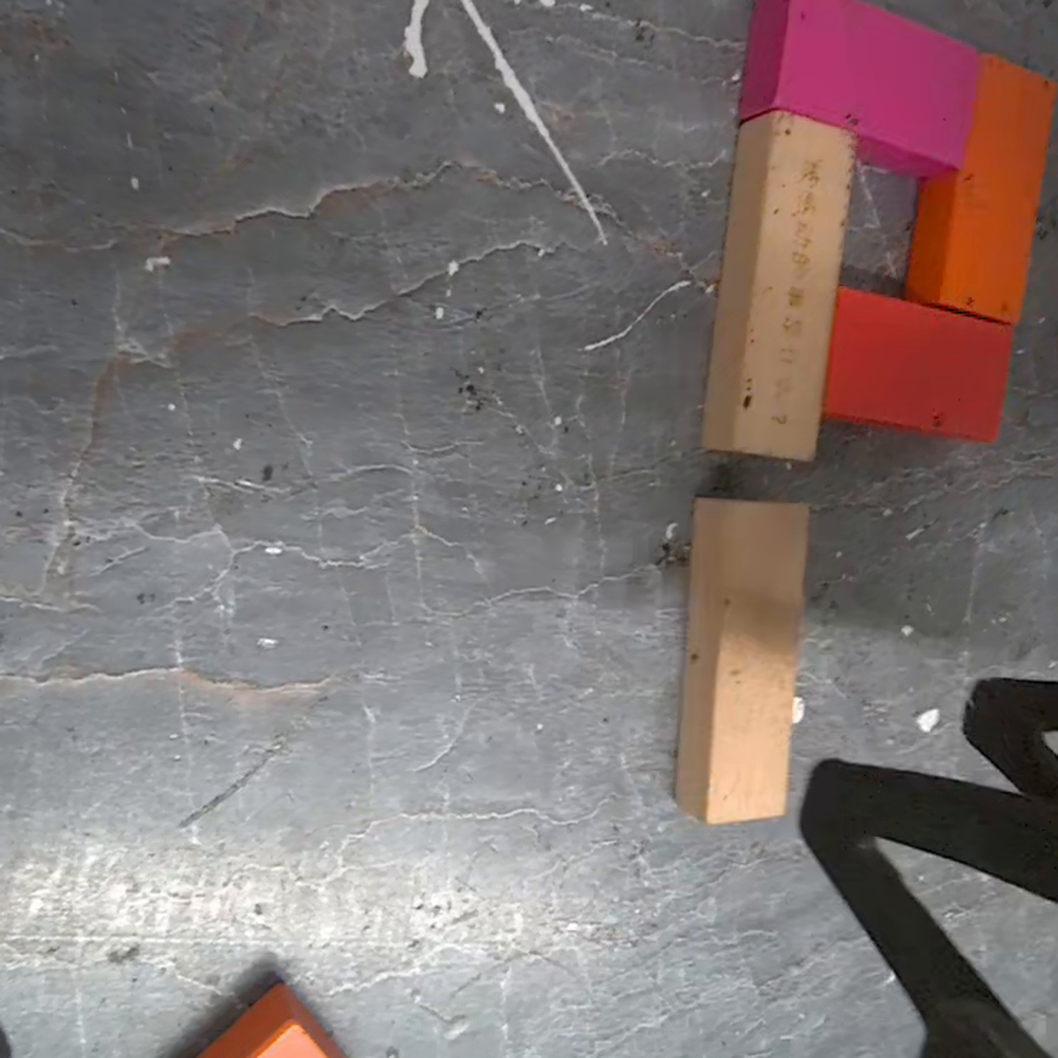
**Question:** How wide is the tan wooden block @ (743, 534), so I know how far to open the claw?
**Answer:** ~0.029 m

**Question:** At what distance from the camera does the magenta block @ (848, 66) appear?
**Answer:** ~0.230 m

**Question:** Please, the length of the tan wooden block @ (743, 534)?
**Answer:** ~0.075 m

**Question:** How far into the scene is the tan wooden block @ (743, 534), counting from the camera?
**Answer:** ~0.234 m

